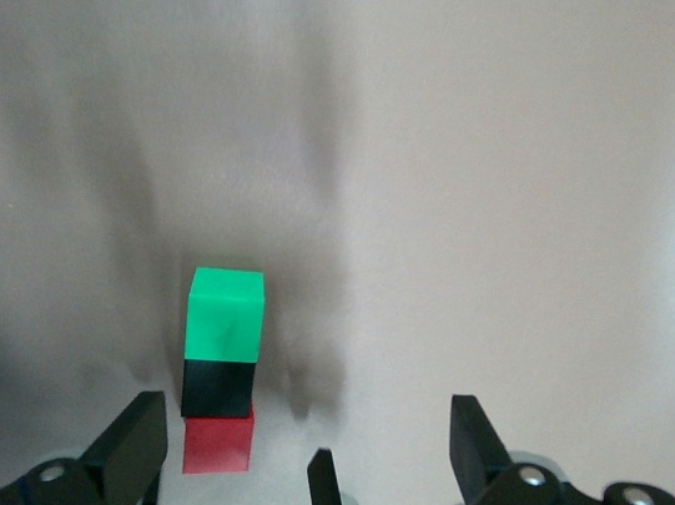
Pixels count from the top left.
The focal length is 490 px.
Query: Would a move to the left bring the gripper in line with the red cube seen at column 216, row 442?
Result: Yes
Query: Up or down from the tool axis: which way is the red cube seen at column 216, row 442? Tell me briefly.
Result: Go down.
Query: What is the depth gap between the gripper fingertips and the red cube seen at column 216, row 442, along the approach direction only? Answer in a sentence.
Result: The approach-axis offset between the TCP and the red cube seen at column 216, row 442 is 7.3 centimeters.
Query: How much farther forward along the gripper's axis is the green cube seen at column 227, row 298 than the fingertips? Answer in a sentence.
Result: The forward distance from the fingertips along the gripper's axis to the green cube seen at column 227, row 298 is 5.6 centimeters.
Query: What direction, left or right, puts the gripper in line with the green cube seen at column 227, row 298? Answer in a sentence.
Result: To bring the tool in line with the green cube seen at column 227, row 298, nudge it left.
